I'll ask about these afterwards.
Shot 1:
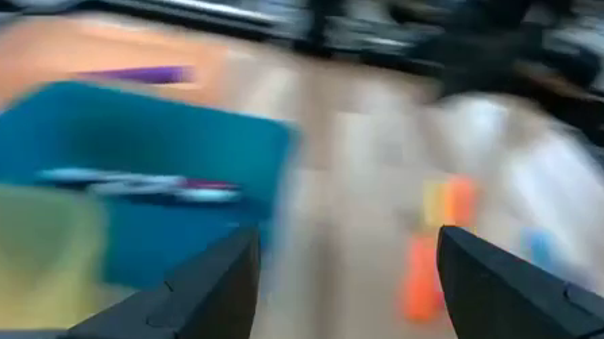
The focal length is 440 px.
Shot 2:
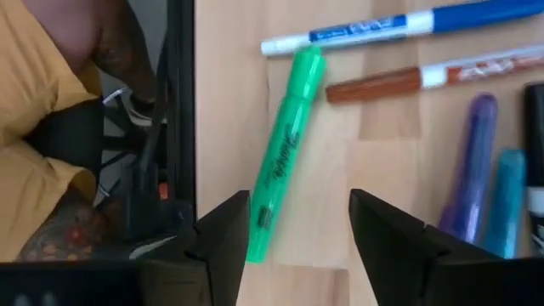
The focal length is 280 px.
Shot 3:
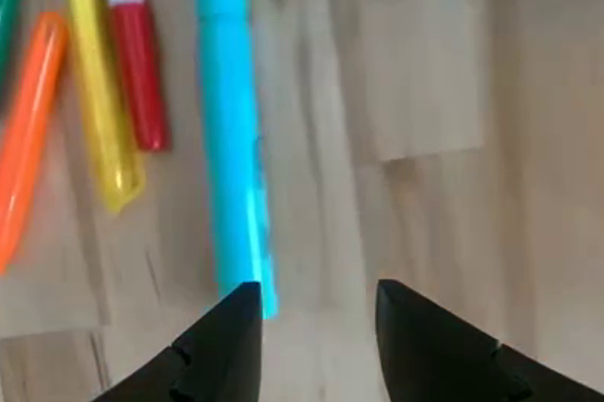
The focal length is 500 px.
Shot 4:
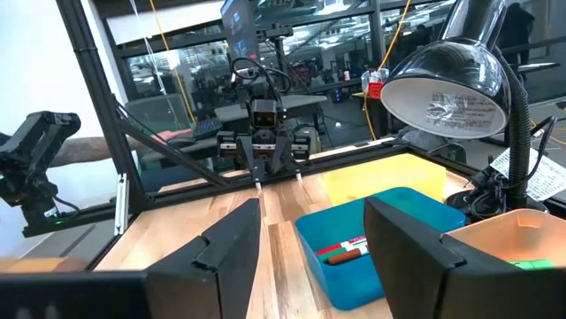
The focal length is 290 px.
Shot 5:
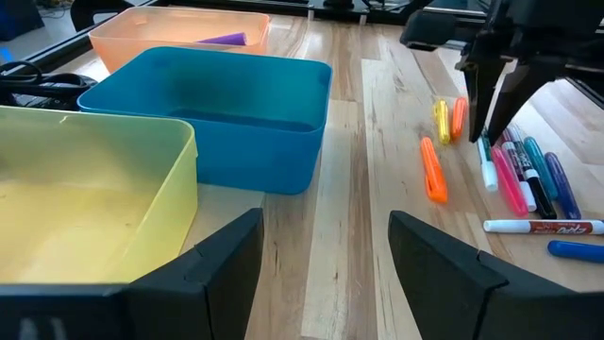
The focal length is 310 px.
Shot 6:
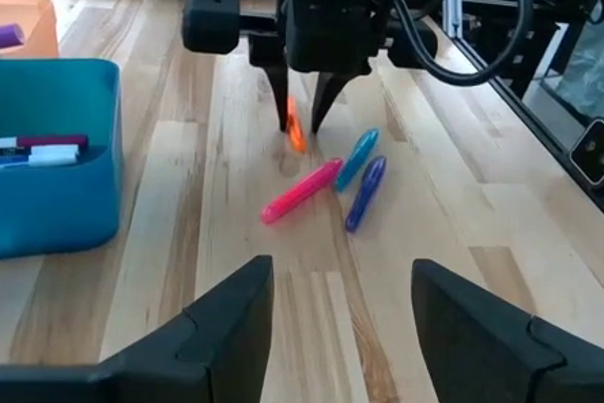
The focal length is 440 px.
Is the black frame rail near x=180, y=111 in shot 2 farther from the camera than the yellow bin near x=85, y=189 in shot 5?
No
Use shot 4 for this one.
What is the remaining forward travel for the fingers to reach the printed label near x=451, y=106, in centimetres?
21.7 cm
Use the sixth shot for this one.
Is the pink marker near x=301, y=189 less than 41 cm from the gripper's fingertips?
Yes
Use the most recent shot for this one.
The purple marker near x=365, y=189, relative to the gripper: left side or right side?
Right
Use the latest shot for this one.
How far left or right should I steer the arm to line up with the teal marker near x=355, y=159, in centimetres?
2.6 cm right
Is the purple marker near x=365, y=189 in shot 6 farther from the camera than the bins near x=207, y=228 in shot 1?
Yes
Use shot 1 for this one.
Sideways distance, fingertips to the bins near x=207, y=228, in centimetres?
6.8 cm left
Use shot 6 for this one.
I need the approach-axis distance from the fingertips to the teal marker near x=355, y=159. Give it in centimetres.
25.2 cm
